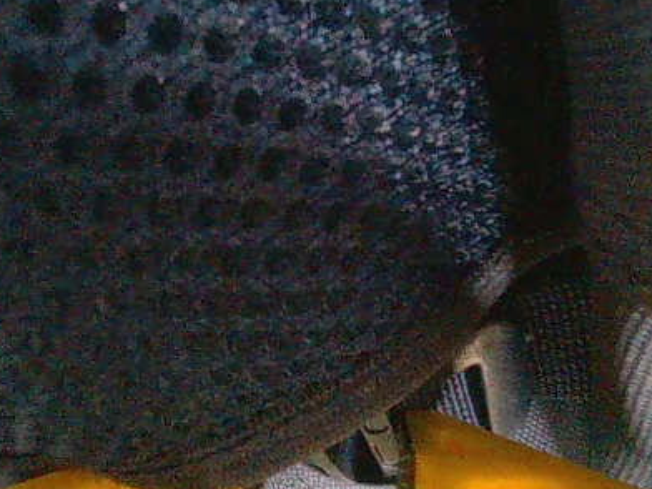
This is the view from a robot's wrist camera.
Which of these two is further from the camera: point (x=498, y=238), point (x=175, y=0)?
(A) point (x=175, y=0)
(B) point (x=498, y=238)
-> B
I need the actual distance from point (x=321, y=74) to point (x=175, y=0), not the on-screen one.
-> 13 mm.
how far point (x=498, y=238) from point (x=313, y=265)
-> 19 mm.
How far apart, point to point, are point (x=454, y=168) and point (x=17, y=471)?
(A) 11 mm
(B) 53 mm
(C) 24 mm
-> B
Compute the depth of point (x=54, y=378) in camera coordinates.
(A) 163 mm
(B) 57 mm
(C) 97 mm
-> B
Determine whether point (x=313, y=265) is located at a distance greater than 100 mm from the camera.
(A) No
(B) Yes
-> A
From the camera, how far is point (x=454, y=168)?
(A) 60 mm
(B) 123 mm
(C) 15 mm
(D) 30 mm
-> A
